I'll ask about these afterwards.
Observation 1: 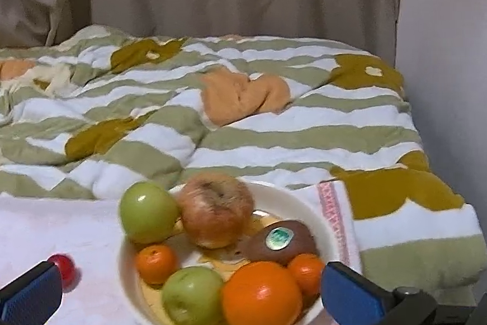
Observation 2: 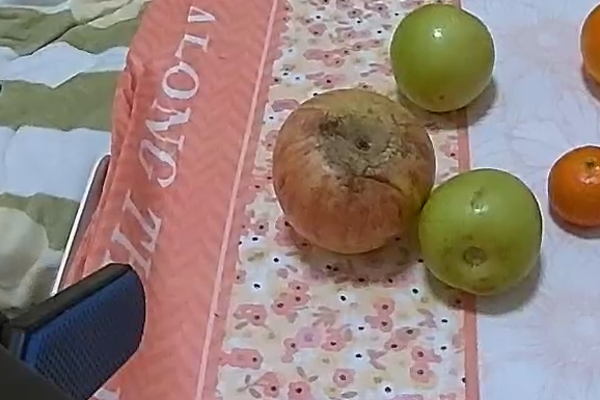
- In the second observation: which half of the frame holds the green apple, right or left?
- right
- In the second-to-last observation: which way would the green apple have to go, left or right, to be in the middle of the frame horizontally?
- right
